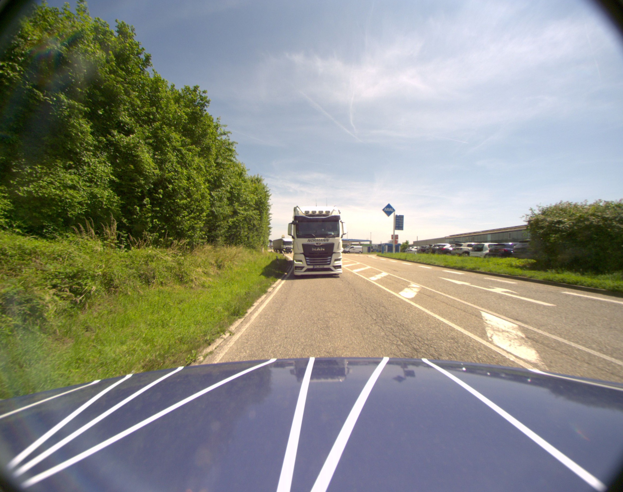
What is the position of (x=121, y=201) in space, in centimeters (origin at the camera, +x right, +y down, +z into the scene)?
(-572, -141, 654)

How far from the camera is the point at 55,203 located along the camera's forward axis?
512 cm

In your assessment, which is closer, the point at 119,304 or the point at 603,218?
the point at 119,304

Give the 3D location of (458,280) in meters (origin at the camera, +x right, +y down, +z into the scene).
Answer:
(6.91, 1.51, 10.33)

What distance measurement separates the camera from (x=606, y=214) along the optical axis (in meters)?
8.69

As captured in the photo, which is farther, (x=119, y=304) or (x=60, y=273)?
(x=119, y=304)

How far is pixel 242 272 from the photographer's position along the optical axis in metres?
12.2

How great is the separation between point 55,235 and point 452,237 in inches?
2476

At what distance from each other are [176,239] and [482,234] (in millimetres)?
50753

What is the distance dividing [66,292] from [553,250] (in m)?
16.8

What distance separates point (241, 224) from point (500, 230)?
1627 inches

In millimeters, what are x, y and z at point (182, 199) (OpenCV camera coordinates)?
(-4630, -1738, 7771)

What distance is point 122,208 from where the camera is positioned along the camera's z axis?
673cm

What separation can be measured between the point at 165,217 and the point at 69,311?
4.27 metres

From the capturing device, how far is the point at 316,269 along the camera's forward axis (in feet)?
34.6

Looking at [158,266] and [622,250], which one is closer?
[158,266]

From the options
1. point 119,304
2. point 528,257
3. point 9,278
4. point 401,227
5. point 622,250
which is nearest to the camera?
point 9,278

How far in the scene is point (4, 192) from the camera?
4.71 meters

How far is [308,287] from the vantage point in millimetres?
9094

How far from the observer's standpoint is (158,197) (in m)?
7.25

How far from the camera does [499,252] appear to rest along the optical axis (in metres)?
15.4

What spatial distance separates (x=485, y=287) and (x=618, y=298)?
3045mm

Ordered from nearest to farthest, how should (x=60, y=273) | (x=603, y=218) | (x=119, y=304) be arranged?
(x=60, y=273) < (x=119, y=304) < (x=603, y=218)
